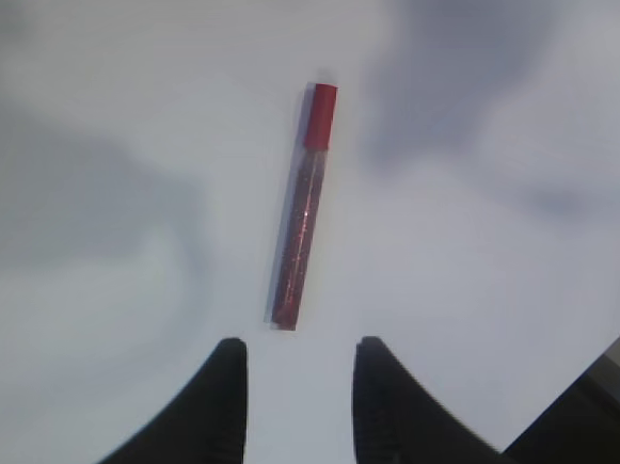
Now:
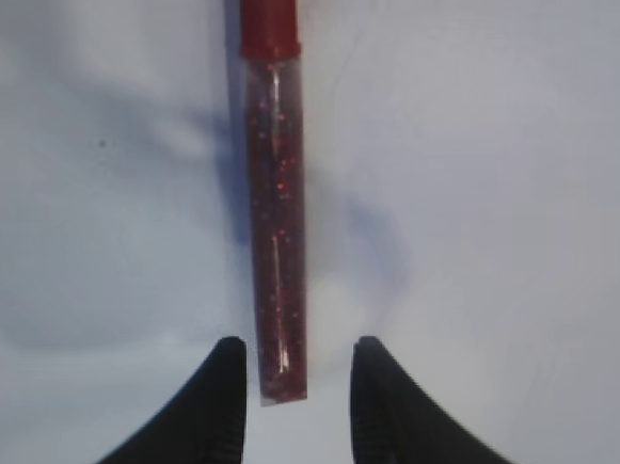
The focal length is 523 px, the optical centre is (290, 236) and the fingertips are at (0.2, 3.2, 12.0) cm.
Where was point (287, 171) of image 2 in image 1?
[312, 199]
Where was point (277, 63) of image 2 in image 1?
[318, 151]
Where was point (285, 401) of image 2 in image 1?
[283, 329]
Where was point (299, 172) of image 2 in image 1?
[317, 202]
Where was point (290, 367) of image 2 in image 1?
[291, 304]
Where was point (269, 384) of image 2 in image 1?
[278, 312]
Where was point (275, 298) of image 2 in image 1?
[295, 259]
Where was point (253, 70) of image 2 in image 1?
[307, 152]
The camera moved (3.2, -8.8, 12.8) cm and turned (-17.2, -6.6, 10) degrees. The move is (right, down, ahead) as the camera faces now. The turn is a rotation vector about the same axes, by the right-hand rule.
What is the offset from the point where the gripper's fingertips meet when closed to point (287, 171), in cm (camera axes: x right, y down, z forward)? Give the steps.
Same point in image 1: (312, 199)
Lens distortion: small
Corrected for the turn = (312, 199) rotated by (17.2, 6.6, -10) degrees = (355, 23)
Shift in y = 23 - 171 = -148 px
Pixels from centre = 23 - 236 = -213 px
Depth = (focal length * move down - pixels from centre * move ahead) / shift = (523 * (-8.8) - (-213) * 12.8) / (-148) = (-4602.4 - (-2726.4)) / (-148) = -1876 / (-148) = 12.7 cm
Right of the camera = (x - centre x) * depth / focal length = (287 - 290) * 12.7 / 523 = -0.1 cm
Down from the camera = (y - centre y) * depth / focal length = (171 - 236) * 12.7 / 523 = -1.6 cm
From the fingertips = (right, down, depth) - fingertips = (-0.1, -1.6, 12.7) - (0.2, 3.2, 12.0) = (-0.3, -4.8, 0.7) cm
Would the fingertips close on that exact spot? no
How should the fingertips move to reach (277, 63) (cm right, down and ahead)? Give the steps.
Same point in image 1: (318, 151)
Lens distortion: small
Corrected for the turn = (318, 151) rotated by (17.2, 6.6, -10) degrees = (353, -35)
Shift in y = -35 - 63 = -98 px
Pixels from centre = -35 - 236 = -271 px
Depth = (focal length * move down - pixels from centre * move ahead) / shift = (523 * (-8.8) - (-271) * 12.8) / (-98) = (-4602.4 - (-3468.8)) / (-98) = -1133.6 / (-98) = 11.6 cm
Right of the camera = (x - centre x) * depth / focal length = (277 - 290) * 11.6 / 523 = -0.3 cm
Down from the camera = (y - centre y) * depth / focal length = (63 - 236) * 11.6 / 523 = -3.8 cm
From the fingertips = (right, down, depth) - fingertips = (-0.3, -3.8, 11.6) - (0.2, 3.2, 12.0) = (-0.5, -7.0, -0.4) cm
Would the fingertips close on that exact spot? no
